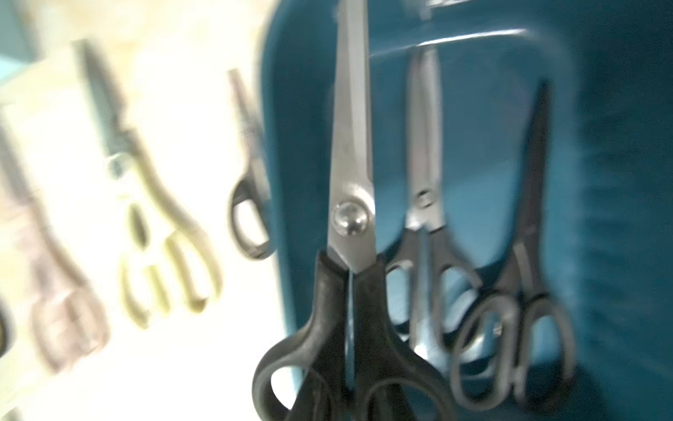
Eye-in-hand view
Tell me the distance between the camera and the spot at (37,106).
Answer: Estimated at 0.213 meters.
Estimate the camera's range to the spot at (23,202).
Answer: Roughly 0.225 meters.
The spot at (149,285) from the spot at (631,374), distance?
Answer: That's roughly 0.296 meters.
What's the distance between the spot at (469,46) and the spot at (23,202)?
Answer: Roughly 0.345 meters in a straight line.
Taking depth into account, what's the distance between the spot at (33,326) and the spot at (37,106)?
Answer: My estimate is 0.174 meters.
